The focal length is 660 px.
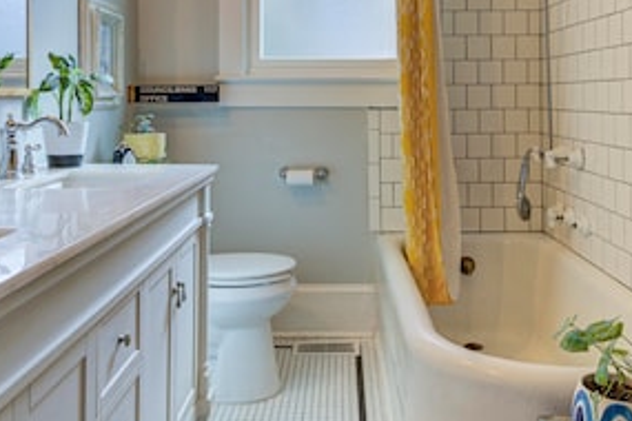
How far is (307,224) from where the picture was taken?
3014 millimetres

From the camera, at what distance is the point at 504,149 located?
2889 millimetres

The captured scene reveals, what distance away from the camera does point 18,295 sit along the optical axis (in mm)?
842

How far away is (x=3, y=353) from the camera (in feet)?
2.74

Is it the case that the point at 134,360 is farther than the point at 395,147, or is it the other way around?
the point at 395,147

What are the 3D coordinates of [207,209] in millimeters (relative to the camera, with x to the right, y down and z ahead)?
(-337, -12, 2078)

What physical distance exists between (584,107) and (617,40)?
377mm

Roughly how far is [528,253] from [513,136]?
51 cm

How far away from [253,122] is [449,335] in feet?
4.06

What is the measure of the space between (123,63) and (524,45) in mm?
1734

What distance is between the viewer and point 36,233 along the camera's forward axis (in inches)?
40.7

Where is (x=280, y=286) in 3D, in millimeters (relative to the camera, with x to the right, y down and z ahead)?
(-128, 269, 2481)

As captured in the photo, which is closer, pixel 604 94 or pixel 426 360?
pixel 426 360

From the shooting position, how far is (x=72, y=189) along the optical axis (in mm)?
1573

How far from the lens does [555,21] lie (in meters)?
2.68

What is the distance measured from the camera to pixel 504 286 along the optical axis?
284 cm

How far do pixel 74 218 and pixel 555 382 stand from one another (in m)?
1.10

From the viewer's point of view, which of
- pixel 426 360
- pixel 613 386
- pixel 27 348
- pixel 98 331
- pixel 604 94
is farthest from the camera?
pixel 604 94

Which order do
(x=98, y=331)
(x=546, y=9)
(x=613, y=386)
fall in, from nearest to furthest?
(x=98, y=331) → (x=613, y=386) → (x=546, y=9)

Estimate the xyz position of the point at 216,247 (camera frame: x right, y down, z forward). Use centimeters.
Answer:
(-45, 15, 303)

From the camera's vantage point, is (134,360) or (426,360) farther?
(426,360)

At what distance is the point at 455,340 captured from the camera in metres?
2.78

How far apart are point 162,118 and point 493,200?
4.98ft
